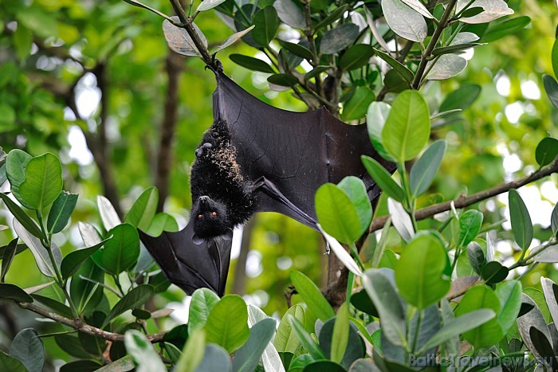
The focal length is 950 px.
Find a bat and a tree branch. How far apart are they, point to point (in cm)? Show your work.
Bat: pixel (255, 178), depth ≈ 169.5 cm
Tree branch: pixel (473, 196), depth ≈ 164.3 cm
Offset in the image plane ≈ 37.9 cm
Depth offset = 169.5 - 164.3 = 5.2 cm
Straight-line distance = √(offset in the image plane² + depth offset²) = √(37.9² + 5.2²) = 38.3 cm
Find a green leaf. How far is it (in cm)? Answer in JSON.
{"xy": [458, 326], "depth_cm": 105.2}
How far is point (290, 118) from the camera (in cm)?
169.7
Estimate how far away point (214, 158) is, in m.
1.674
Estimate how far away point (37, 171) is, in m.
1.319
